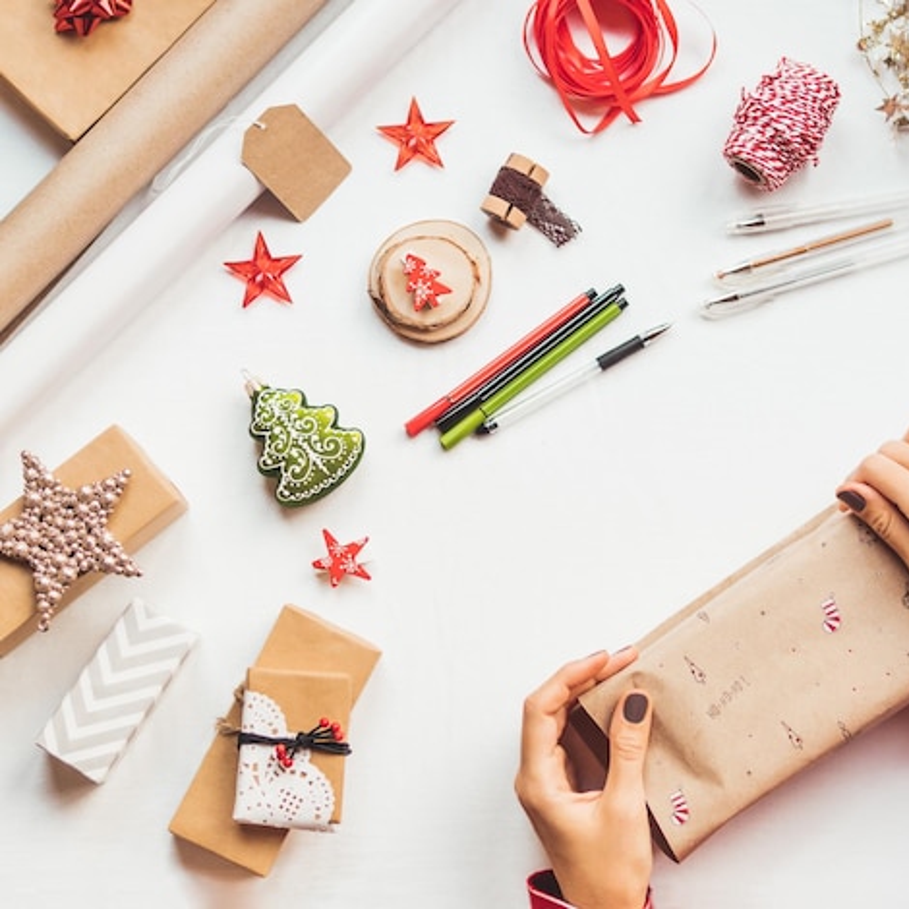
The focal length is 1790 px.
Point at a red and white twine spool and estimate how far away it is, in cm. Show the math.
Position in the image: (782, 124)
Edge pixels: (745, 178), (819, 70)
Size in pixels = √((819 − 745)² + (178 − 70)²) = 131 px
Actual size ≈ 7.8 cm
Distance from the camera = focal length × actual size ÷ size in pixels = 1790 × 7.8 ÷ 131 = 106.6 cm
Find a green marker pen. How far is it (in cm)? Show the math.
Position in the image: (530, 374)
Edge pixels: (441, 445), (625, 300)
Size in pixels = √((625 − 441)² + (445 − 300)²) = 234 px
Actual size ≈ 14.2 cm
Distance from the camera = focal length × actual size ÷ size in pixels = 1790 × 14.2 ÷ 234 = 108.6 cm
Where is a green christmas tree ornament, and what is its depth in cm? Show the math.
Position in the image: (300, 443)
Edge pixels: (246, 374), (337, 486)
Size in pixels = √((337 − 246)² + (486 − 374)²) = 144 px
Actual size ≈ 8.6 cm
Distance from the camera = focal length × actual size ÷ size in pixels = 1790 × 8.6 ÷ 144 = 106.9 cm
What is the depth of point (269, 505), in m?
1.095
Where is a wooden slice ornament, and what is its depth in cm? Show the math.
Position in the image: (443, 287)
Edge pixels: (385, 322), (476, 236)
Size in pixels = √((476 − 385)² + (322 − 236)²) = 125 px
Actual size ≈ 7.5 cm
Distance from the camera = focal length × actual size ÷ size in pixels = 1790 × 7.5 ÷ 125 = 107.4 cm
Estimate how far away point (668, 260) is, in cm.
110.5
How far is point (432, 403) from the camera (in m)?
1.095
